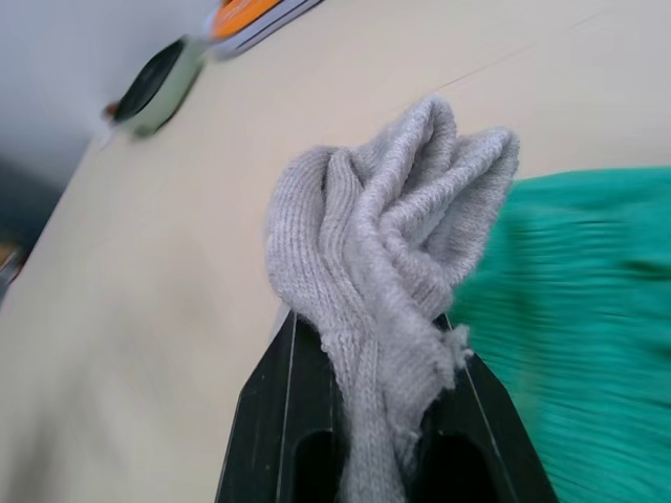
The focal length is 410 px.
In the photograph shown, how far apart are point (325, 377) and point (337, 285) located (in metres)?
0.02

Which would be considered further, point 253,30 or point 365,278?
point 253,30

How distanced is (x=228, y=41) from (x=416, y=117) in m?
0.65

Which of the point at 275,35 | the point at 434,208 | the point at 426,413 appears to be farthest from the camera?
the point at 275,35

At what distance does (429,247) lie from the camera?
88mm

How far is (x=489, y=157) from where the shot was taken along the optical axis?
0.275 feet

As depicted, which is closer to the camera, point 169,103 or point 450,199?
point 450,199

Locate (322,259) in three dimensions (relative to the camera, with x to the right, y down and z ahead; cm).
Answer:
(-0.2, 0.2, 7.5)

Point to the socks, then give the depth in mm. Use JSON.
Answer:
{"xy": [389, 283], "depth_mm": 65}

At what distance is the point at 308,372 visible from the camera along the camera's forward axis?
0.202 feet

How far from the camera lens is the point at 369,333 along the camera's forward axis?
6.5 centimetres

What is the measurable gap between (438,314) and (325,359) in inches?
0.77

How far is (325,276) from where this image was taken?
0.234ft

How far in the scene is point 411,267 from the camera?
68 mm

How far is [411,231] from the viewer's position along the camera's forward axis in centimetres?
7.6

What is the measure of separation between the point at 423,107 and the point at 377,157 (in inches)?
0.55

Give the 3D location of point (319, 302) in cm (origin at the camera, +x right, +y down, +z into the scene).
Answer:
(-0.3, 0.9, 6.8)

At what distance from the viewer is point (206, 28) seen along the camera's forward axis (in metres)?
0.67
